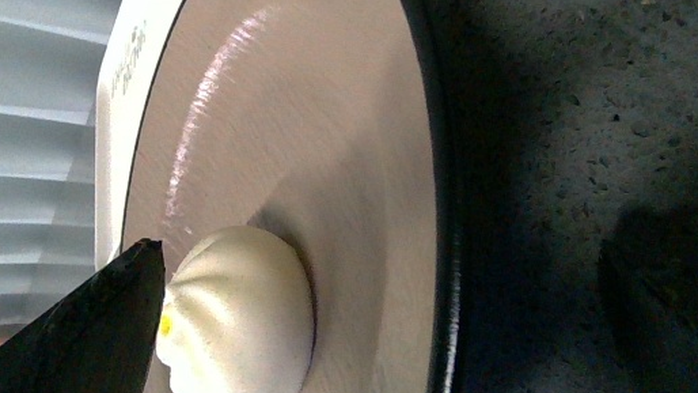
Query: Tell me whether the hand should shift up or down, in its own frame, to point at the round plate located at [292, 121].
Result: down
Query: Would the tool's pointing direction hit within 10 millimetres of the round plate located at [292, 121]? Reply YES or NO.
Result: NO
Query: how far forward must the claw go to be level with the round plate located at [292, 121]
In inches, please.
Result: 3.7
